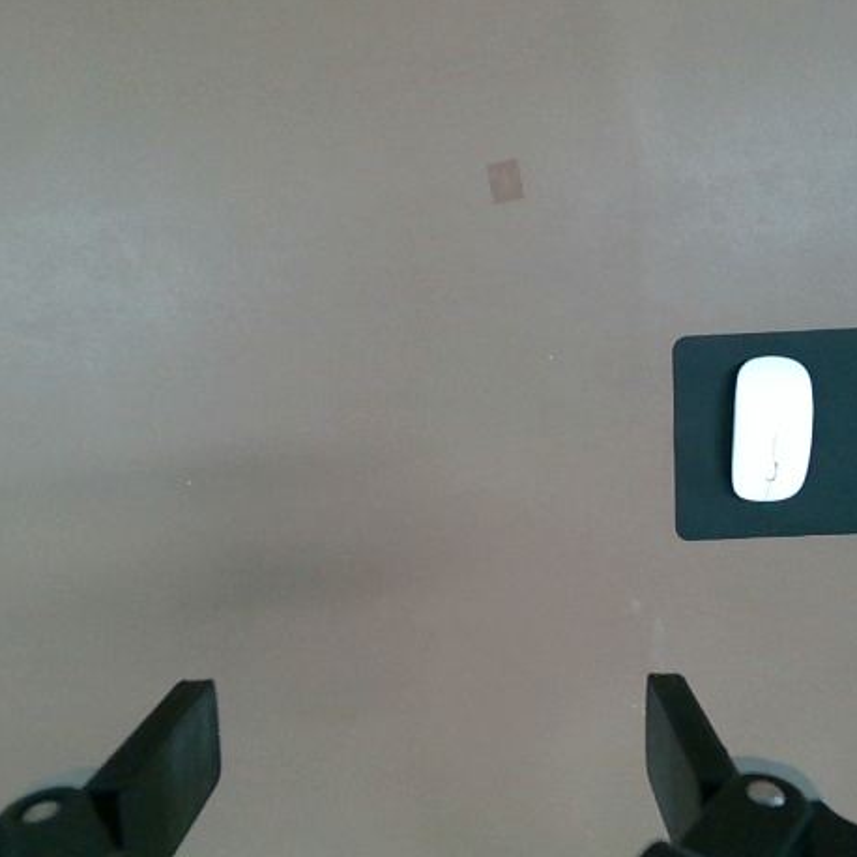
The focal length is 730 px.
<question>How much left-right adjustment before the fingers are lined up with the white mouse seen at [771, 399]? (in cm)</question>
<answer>right: 22.8 cm</answer>
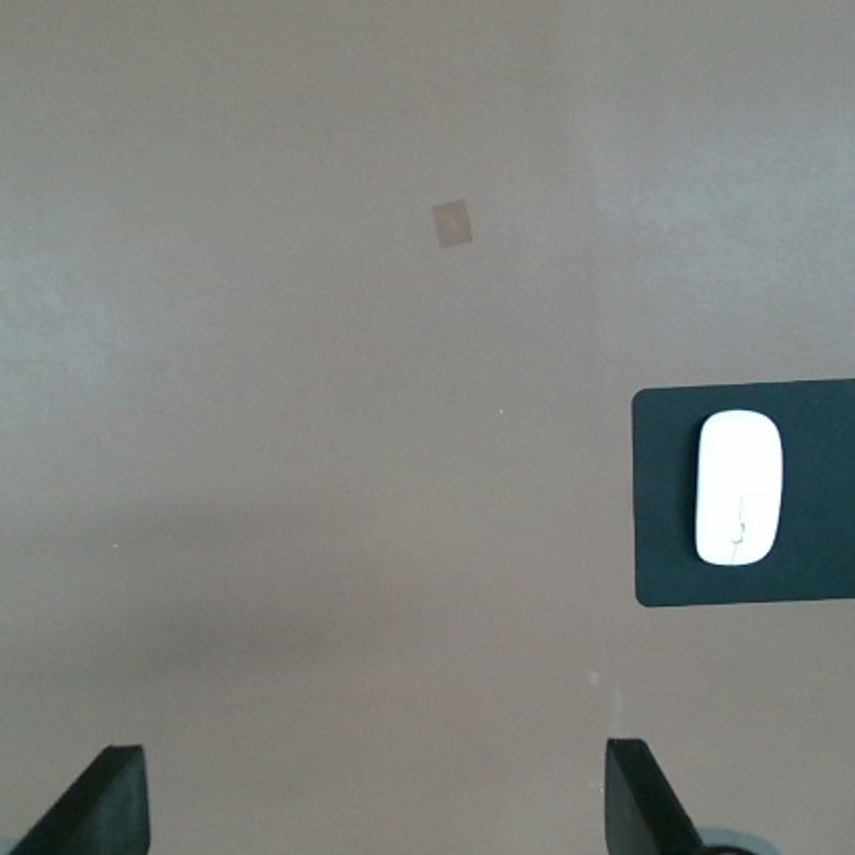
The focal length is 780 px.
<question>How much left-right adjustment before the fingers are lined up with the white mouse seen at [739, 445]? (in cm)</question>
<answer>right: 22.8 cm</answer>
